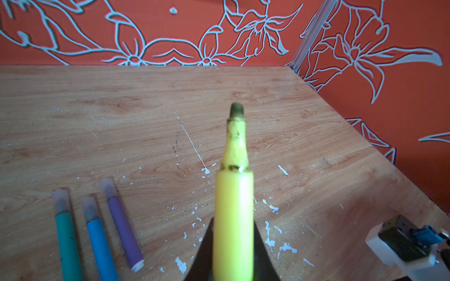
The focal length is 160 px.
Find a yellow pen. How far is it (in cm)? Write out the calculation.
Location: (233, 211)
Edges: (215, 191), (253, 192)
Apparent size = √((253 − 215)² + (192 − 191)²) = 38 px
True size ≈ 1.5 cm
Distance from the camera = focal length × true size / apparent size = 160 × 1.5 / 38 = 6.3 cm
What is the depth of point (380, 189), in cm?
39.9
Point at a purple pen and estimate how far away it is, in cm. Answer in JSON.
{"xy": [135, 258], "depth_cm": 20.0}
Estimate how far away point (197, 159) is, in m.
0.32
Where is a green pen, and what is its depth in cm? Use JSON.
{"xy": [71, 265], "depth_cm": 18.3}
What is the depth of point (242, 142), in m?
0.07
